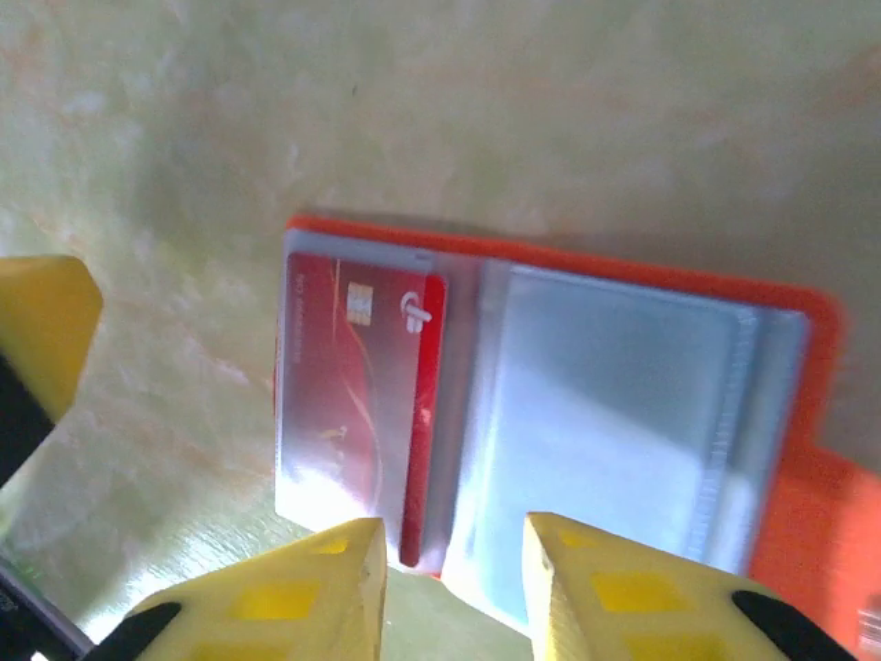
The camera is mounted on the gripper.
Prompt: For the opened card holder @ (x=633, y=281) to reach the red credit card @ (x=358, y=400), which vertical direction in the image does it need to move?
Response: down

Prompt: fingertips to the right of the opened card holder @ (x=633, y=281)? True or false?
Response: false

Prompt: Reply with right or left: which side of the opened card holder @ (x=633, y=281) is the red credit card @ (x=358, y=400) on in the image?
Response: left

